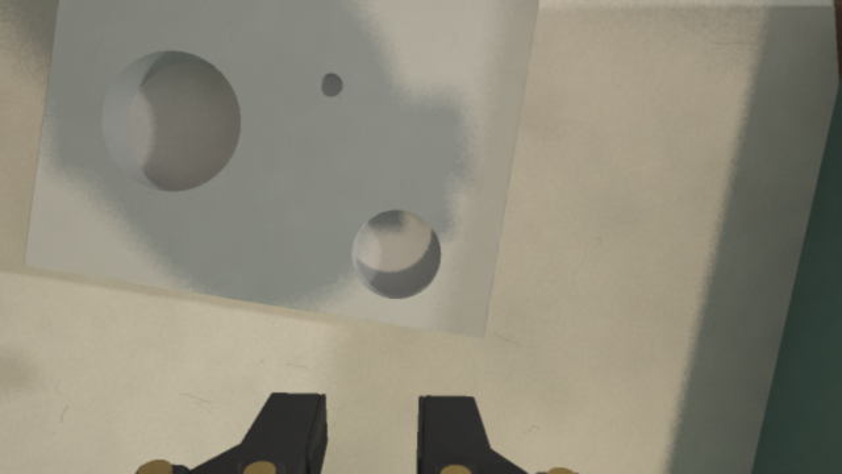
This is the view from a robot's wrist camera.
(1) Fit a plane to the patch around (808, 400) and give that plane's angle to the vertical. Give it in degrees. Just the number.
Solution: 0
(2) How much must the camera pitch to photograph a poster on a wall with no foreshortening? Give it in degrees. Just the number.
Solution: 87
